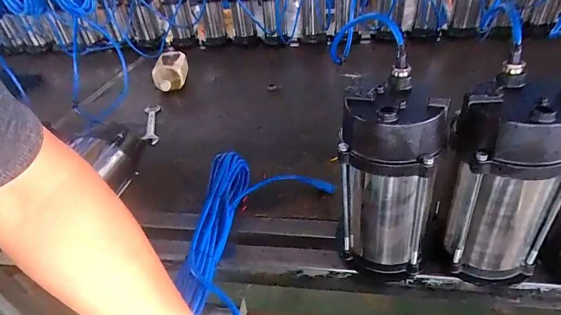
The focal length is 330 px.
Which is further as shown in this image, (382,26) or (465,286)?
(382,26)

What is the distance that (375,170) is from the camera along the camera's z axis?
38.0cm

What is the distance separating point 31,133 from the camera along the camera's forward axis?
10.42 inches

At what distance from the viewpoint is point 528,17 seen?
103.9 centimetres

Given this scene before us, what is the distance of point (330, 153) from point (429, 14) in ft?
2.762

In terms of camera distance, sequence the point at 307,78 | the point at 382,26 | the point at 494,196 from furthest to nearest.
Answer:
the point at 382,26, the point at 307,78, the point at 494,196

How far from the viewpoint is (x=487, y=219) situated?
41.5 cm

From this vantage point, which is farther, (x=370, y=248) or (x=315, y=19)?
(x=315, y=19)

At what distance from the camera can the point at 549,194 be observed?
0.376m

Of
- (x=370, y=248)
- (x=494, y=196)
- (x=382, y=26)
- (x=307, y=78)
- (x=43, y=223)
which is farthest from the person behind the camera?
(x=382, y=26)

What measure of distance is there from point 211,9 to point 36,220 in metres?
1.105

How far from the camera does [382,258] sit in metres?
0.468

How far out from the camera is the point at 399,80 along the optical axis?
0.405 metres

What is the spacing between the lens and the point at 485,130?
0.363 m

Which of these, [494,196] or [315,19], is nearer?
[494,196]

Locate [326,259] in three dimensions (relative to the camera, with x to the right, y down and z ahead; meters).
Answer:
(0.071, 0.158, 0.516)

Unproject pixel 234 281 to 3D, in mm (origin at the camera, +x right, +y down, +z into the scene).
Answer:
(-77, 206, 556)

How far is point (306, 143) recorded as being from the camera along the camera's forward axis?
757 mm

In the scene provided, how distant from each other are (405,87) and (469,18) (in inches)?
42.28

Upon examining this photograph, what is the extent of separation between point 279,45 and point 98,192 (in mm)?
1027

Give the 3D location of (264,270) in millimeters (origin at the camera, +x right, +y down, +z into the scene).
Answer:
(-25, 179, 527)

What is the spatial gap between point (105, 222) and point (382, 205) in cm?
30.4

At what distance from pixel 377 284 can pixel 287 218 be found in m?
0.181
